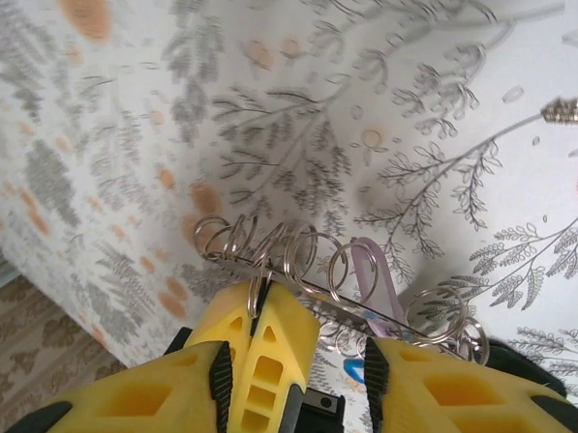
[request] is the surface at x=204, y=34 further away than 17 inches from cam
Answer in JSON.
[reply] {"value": false}
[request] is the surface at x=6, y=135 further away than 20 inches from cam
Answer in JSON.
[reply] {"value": false}
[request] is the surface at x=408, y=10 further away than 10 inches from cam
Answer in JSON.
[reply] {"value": false}
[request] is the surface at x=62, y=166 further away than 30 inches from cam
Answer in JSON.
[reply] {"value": false}
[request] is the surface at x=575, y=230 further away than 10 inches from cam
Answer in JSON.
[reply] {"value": false}
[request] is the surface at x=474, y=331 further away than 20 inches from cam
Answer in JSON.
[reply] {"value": false}
